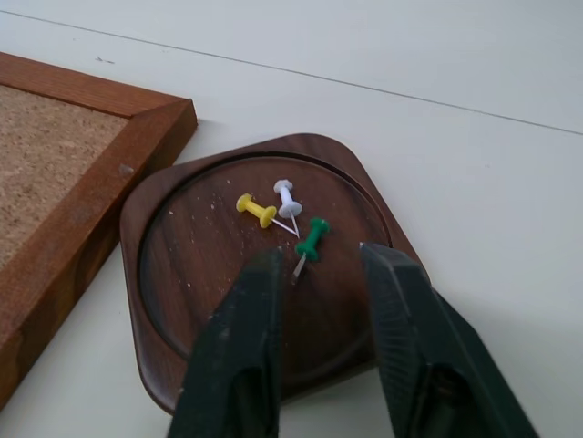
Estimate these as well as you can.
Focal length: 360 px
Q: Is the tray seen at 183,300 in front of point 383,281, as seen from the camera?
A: No
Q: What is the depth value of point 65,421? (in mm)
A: 97mm
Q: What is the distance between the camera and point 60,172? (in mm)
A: 132mm
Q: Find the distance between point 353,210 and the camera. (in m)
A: 0.128m
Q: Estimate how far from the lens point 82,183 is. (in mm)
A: 127mm
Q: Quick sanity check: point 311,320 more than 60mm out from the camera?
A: Yes
